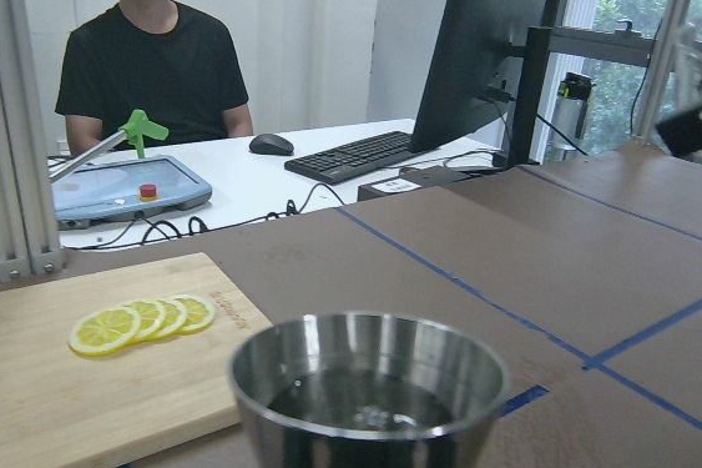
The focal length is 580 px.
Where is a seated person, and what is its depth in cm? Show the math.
Position in the image: (155, 58)
Edges: (66, 46), (227, 29)
Span in the image = sqrt((227 - 66)^2 + (46 - 29)^2) = 162 px
Actual span: about 43.1 cm
Depth = focal length * actual span / span in the image = 580 * 43.1 / 162 = 154.3 cm
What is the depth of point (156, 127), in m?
1.242
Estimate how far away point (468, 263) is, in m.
0.686
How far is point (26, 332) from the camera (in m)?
0.483
